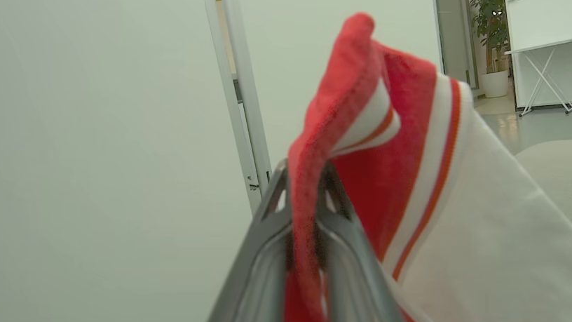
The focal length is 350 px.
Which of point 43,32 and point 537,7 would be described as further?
point 537,7

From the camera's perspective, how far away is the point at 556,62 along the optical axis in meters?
3.157

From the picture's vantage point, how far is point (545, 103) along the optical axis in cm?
335.4

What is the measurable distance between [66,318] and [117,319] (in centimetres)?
8.8

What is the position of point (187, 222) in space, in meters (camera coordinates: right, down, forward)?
(-0.211, 0.131, 0.751)

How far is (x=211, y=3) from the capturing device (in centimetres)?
77.0

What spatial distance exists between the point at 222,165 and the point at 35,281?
15.86 inches

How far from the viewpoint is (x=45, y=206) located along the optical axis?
0.592 meters

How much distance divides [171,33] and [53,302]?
553 millimetres

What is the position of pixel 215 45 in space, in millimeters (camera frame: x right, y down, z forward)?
(-160, -264, 782)

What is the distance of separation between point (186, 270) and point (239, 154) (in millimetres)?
281

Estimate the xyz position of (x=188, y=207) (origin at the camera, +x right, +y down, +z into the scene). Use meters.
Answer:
(-0.209, 0.100, 0.753)

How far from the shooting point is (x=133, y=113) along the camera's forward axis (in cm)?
67.8

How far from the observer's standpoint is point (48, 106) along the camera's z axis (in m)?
0.590

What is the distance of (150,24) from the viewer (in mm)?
691

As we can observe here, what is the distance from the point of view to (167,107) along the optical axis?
0.718 metres

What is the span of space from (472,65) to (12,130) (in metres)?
5.030

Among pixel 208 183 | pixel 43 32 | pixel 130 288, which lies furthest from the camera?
pixel 208 183

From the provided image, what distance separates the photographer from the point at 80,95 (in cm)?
61.9

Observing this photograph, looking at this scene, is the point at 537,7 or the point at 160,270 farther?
the point at 537,7

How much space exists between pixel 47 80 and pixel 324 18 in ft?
2.297

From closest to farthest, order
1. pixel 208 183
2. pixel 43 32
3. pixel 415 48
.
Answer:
pixel 43 32
pixel 208 183
pixel 415 48

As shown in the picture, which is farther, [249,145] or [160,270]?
[249,145]
